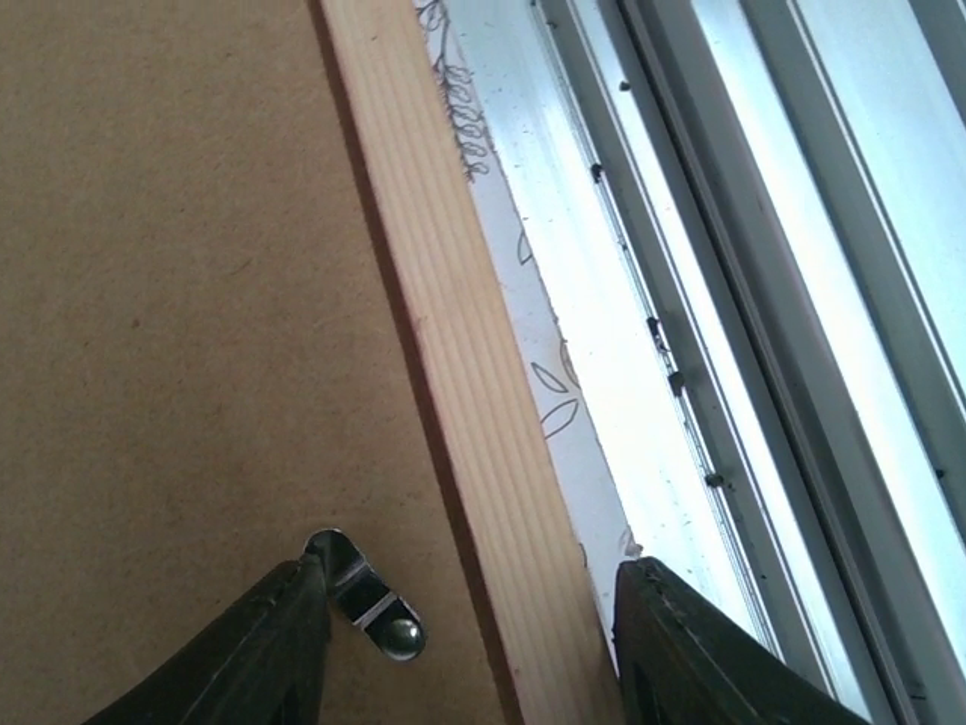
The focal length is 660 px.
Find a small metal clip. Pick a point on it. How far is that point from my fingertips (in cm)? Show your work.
Where the fingertips would meet: pixel (469, 597), depth ≈ 9.5 cm
Small metal clip: pixel (381, 615), depth ≈ 9.7 cm
Forward = object depth - fingertip depth = 9.7 - 9.5 = 0.2 cm
Right of the fingertips ≈ -1.3 cm
Down from the fingertips ≈ 0.4 cm
Straight-line distance = √(forward² + right² + down²) = √(0.2² + (-1.3)² + 0.4²) = 1.4 cm
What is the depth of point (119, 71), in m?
0.107
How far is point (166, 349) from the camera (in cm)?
10.0
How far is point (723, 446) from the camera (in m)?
0.132
